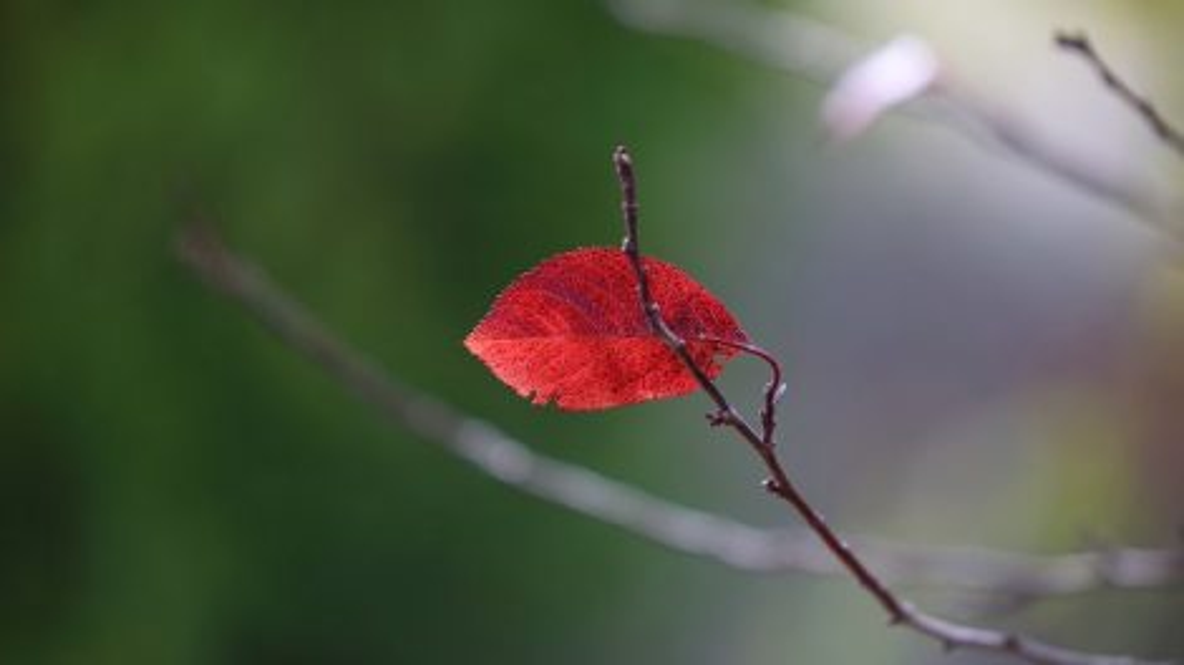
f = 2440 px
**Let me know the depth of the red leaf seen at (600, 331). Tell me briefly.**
Estimated at 42.4 cm.

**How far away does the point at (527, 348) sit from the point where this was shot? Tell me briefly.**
Close to 42.1 cm.

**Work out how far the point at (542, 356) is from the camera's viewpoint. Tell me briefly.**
I'd say 42.2 cm.

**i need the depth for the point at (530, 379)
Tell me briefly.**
42.1 cm, roughly.

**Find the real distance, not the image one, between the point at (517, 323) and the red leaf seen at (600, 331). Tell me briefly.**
Close to 1.5 cm.

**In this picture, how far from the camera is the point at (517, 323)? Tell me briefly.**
Roughly 42.1 cm.

